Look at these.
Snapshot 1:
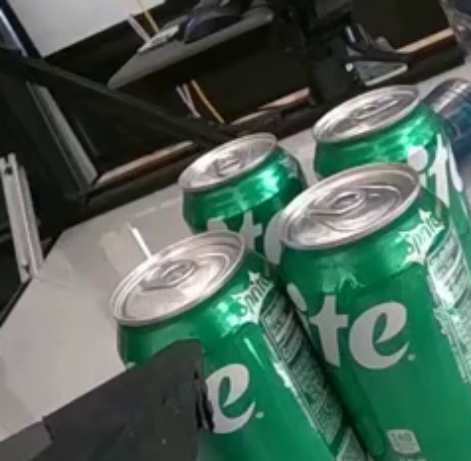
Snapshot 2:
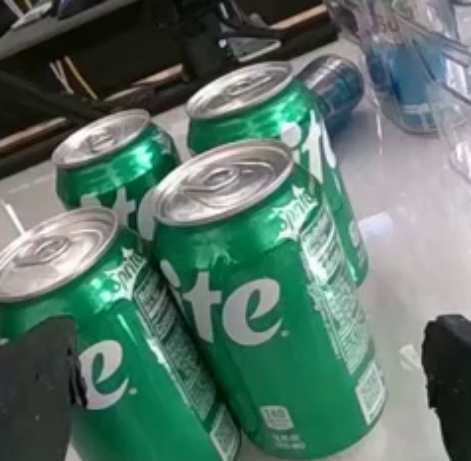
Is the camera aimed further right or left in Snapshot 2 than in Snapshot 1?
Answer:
right
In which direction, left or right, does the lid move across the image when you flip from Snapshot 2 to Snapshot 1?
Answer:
right
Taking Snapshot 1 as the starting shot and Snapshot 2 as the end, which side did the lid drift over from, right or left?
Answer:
right
